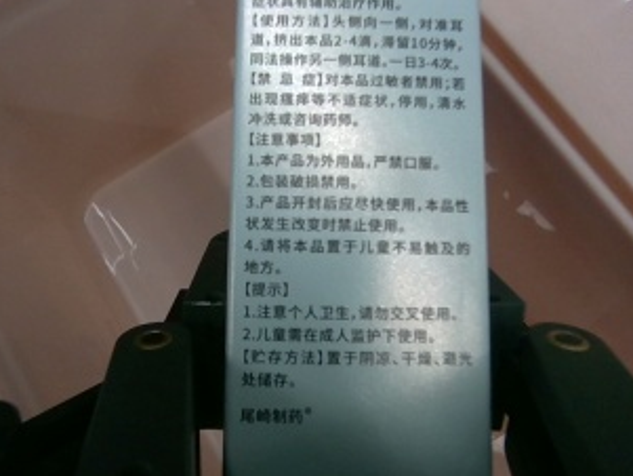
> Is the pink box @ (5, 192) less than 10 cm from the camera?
nope
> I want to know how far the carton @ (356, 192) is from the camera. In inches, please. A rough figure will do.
3 in
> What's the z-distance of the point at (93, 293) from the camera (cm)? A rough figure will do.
22 cm
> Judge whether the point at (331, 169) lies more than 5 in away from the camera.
nope
